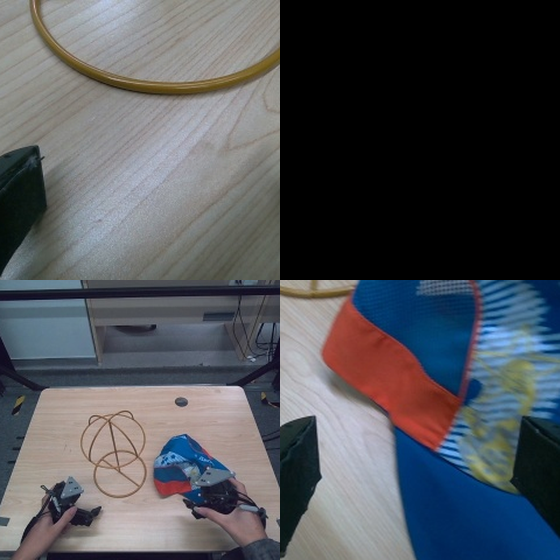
[INFO] the point at x=353, y=329 depth (from camera): 15.1 centimeters.
[INFO] the point at x=429, y=518 depth (from camera): 15.6 centimeters.
[INFO] the point at x=285, y=513 vs the point at x=312, y=521 farther: The point at x=312, y=521.
[INFO] the point at x=431, y=321 camera depth: 14.6 centimeters.
[INFO] the point at x=285, y=513–the point at x=482, y=411 distance: 11.3 centimeters.
[INFO] lens-to-point at x=443, y=329 distance: 14.6 centimeters.
